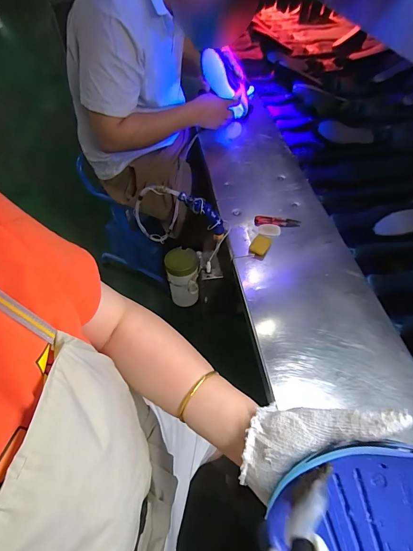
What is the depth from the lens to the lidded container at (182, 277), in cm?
78.9
